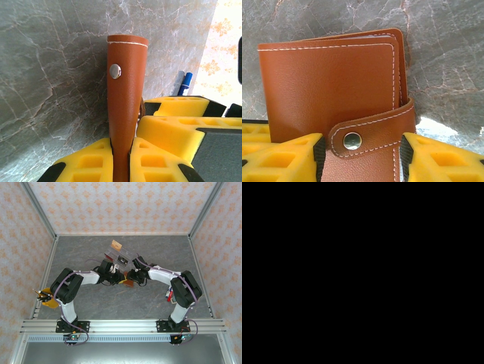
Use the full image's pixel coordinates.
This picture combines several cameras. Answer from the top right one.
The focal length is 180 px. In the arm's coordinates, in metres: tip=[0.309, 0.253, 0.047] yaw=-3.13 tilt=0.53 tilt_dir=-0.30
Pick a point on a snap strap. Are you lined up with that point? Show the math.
Snap strap: pixel (369, 133)
Where the gripper would land: (362, 140)
Gap right in the image ~ 0.003 m
Gap up in the image ~ 0.005 m
Image right, in the arm's axes = (cos(yaw), sin(yaw)) = (cos(-3.13), sin(-3.13)) = (-1.000, -0.012)
Image up, in the arm's axes = (-sin(yaw), cos(yaw)) = (0.012, -1.000)
Move = gap right * image right + gap up * image up = 0.003 * (-1.000, -0.012) + 0.005 * (0.012, -1.000) = (-0.003, -0.005) m
Target = tip + move = (0.309, 0.253) + (-0.003, -0.005) = (0.306, 0.248) m
Distance to move = sqrt((-0.003)**2 + (-0.005)**2) = 0.006 m
Lined up (within 0.02 m)? 0.006 < 0.02, so yes
